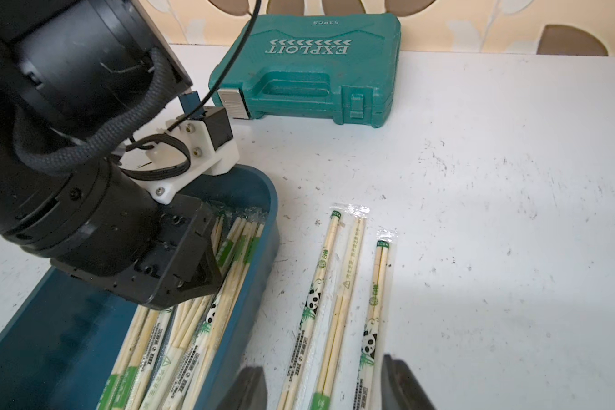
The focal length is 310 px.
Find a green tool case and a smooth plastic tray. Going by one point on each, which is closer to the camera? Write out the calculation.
Green tool case: at (315, 66), depth ≈ 40.5 cm
Smooth plastic tray: at (24, 403), depth ≈ 23.0 cm
Compare the depths: 23.0 < 40.5
Closer: smooth plastic tray
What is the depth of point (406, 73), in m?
0.47
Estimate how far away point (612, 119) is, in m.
0.37
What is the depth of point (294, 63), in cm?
41.4
